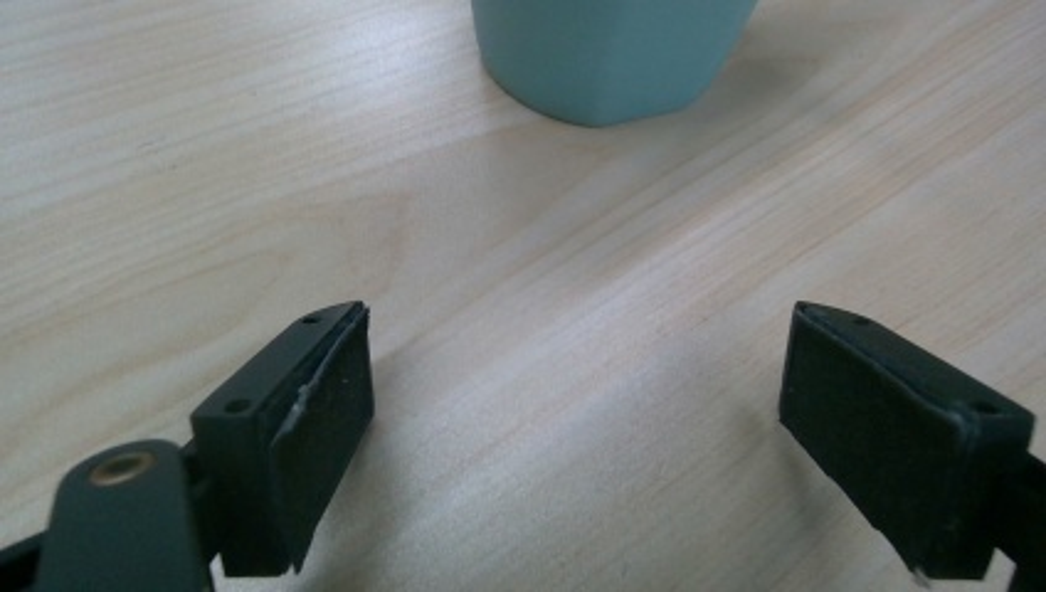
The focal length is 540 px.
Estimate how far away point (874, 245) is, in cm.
13.0
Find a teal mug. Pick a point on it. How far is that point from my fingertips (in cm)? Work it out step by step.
Where the fingertips would meet: pixel (571, 326), depth: about 11.2 cm
Teal mug: pixel (613, 55), depth: about 12.3 cm
Forward = object depth - fingertip depth = 12.3 - 11.2 = 1.1 cm
Right of the fingertips: about 1.1 cm
Down from the fingertips: about -6.2 cm
Distance = sqrt(forward^2 + right^2 + down^2) = sqrt(1.1^2 + 1.1^2 + (-6.2)^2) = 6.4 cm
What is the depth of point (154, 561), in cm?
4.8
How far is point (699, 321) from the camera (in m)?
0.118
